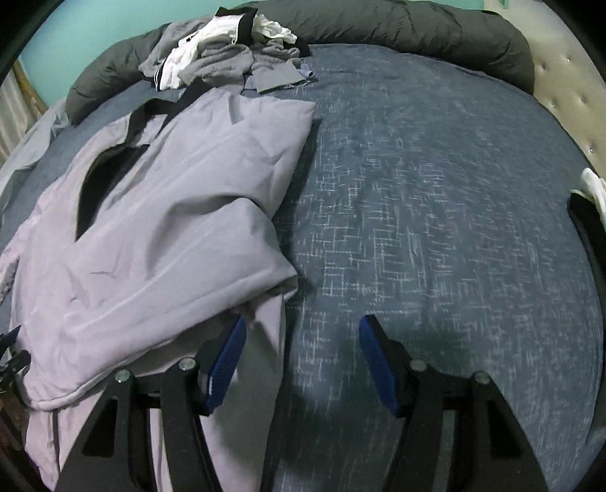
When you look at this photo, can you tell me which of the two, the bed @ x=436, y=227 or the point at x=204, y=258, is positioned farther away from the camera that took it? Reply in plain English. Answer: It would be the bed @ x=436, y=227.
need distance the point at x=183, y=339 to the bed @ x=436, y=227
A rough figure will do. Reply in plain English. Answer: Estimated: 8 inches.
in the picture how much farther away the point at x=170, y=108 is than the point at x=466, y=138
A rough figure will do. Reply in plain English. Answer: 3 inches farther.
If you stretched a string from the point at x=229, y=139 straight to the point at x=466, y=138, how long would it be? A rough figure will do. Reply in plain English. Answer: Looks like 11 inches.
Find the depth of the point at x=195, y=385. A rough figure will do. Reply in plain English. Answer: Estimated at 3 inches.
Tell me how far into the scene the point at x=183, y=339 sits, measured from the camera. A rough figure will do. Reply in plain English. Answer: Approximately 5 inches.
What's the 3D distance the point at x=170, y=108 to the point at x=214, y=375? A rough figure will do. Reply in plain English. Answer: It's about 17 inches.
